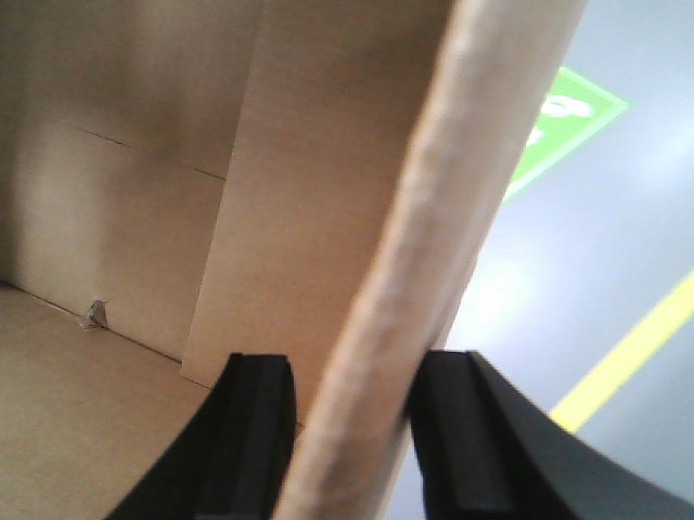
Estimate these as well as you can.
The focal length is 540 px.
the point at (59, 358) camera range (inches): 12.8
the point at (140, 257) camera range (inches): 13.8
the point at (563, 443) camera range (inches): 2.9
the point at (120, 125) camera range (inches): 13.3
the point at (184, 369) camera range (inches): 13.5
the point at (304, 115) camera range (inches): 11.6
